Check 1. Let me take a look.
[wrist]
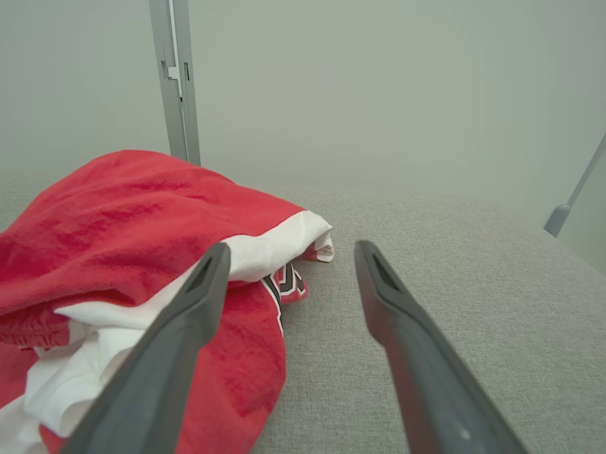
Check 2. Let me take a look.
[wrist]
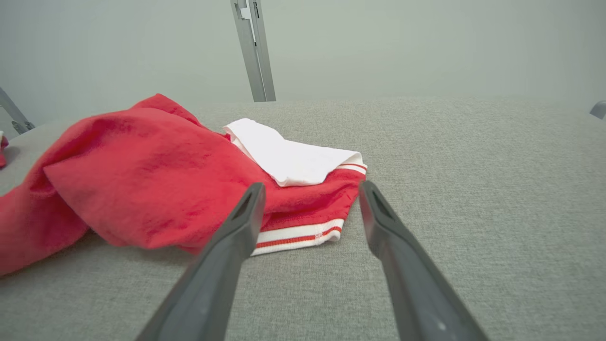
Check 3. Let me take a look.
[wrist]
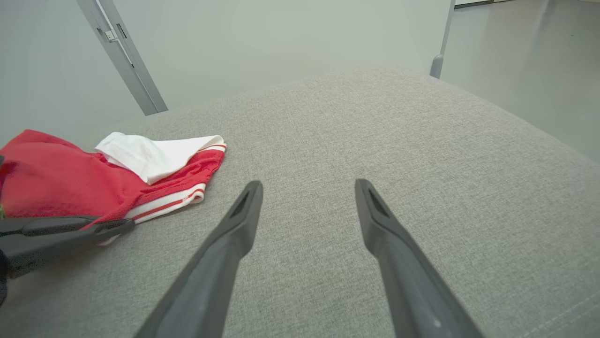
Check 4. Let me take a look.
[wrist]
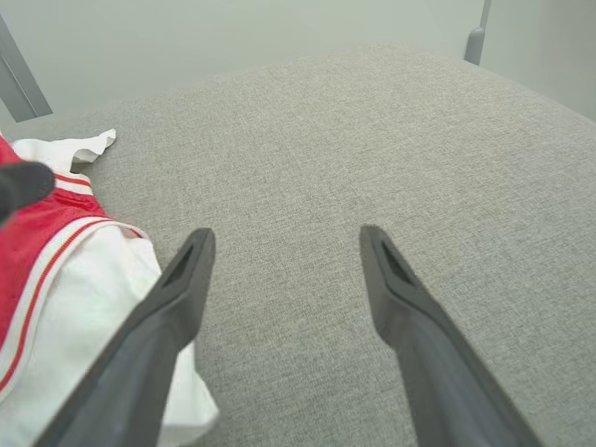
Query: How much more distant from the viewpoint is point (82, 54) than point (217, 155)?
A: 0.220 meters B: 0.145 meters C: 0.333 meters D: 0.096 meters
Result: C
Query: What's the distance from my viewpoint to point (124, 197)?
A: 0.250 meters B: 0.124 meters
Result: A
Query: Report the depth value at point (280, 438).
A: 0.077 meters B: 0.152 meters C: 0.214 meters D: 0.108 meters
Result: B
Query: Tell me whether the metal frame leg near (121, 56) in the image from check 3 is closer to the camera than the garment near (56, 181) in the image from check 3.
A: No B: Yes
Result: A
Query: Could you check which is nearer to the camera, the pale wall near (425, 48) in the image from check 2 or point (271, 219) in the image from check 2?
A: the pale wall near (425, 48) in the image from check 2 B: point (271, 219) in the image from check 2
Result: B
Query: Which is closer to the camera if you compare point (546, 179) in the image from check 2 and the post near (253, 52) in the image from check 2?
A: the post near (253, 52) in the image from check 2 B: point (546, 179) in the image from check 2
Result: B
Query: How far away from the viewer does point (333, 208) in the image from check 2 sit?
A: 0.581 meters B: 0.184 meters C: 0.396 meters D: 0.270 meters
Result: B
